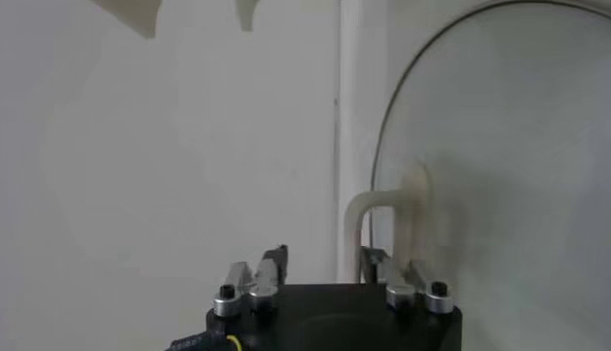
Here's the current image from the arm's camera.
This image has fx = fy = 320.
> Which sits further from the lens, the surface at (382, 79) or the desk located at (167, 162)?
The desk located at (167, 162)
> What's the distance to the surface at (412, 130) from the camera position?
251 mm
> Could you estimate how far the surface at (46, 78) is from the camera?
439 mm
